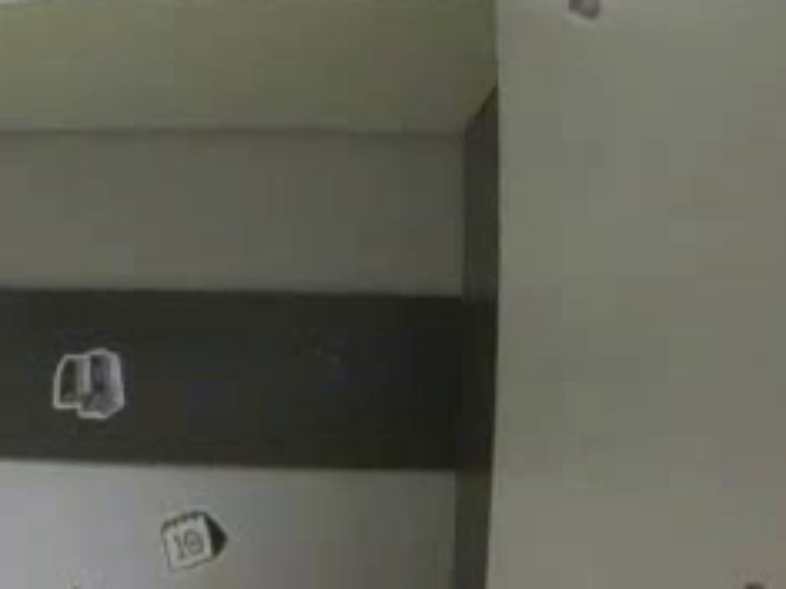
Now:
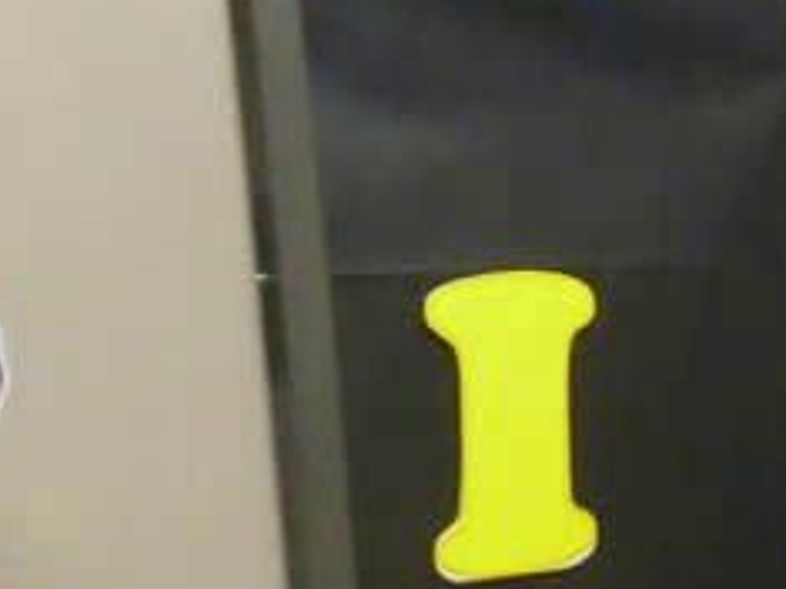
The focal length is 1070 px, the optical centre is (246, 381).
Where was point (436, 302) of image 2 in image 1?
hidden
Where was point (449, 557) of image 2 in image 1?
out of view
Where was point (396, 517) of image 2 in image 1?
out of view
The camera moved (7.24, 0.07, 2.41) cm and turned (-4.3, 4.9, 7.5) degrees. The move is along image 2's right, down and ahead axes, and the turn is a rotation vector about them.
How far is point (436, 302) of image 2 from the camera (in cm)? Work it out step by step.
In image 1: hidden, so can't triangulate
Depth ~ 99.0 cm
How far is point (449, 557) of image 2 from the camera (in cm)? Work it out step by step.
In image 1: out of view, so can't triangulate
Depth ~ 101.0 cm
